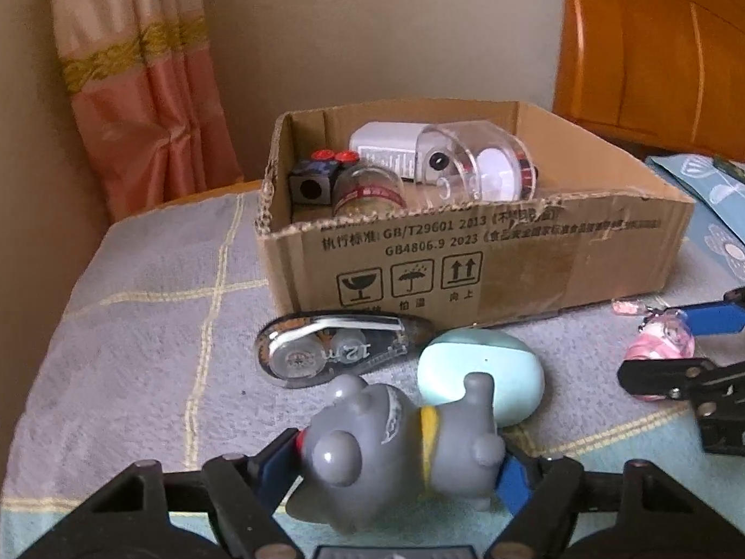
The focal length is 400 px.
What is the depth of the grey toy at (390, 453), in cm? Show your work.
Actual size ≈ 6.2 cm
Opposite edges: (300, 454), (504, 452)
Size in the image = √((504 - 300)² + (454 - 452)²) = 204 px
Distance from the camera = focal length · actual size / size in the image = 400 · 6.2 / 204 = 12.2 cm
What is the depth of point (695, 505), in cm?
6.4
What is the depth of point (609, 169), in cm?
25.8
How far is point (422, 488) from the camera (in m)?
0.122
